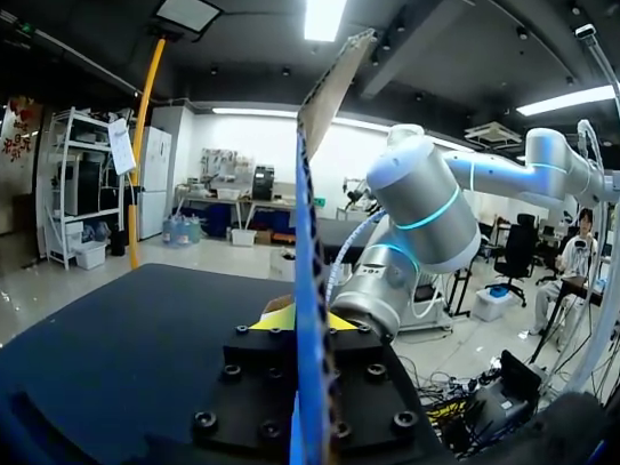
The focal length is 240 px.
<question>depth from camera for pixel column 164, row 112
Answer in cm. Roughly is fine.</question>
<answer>Estimated at 384 centimetres.</answer>
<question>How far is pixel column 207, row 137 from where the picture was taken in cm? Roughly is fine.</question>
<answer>Depth: 450 centimetres.</answer>
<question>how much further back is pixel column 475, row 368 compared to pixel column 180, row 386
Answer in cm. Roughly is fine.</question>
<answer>Pixel column 475, row 368 sits 94 centimetres further back.</answer>
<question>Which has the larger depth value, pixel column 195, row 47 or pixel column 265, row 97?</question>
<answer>That's pixel column 265, row 97.</answer>
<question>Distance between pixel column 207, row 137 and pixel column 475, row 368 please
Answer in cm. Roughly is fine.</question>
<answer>Somewhere around 556 centimetres.</answer>
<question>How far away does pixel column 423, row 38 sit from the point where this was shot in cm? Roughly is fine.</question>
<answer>Maybe 184 centimetres.</answer>
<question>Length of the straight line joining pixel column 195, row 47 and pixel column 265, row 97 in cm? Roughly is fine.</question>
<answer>Just about 173 centimetres.</answer>
